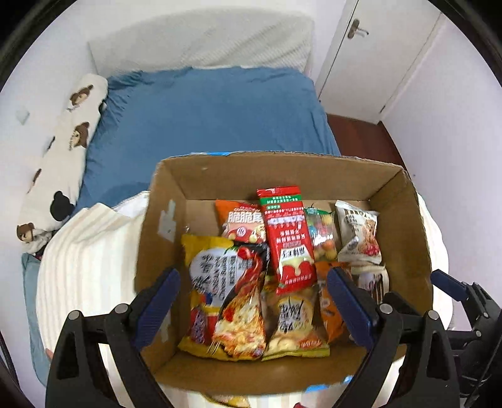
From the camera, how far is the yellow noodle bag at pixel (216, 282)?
Approximately 20.1 cm
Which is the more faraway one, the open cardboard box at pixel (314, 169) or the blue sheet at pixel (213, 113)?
The blue sheet
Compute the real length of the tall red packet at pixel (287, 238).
Approximately 13.0 cm
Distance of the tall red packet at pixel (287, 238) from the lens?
Approximately 22.5 cm
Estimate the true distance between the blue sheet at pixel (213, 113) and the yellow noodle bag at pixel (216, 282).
Approximately 82.0 cm
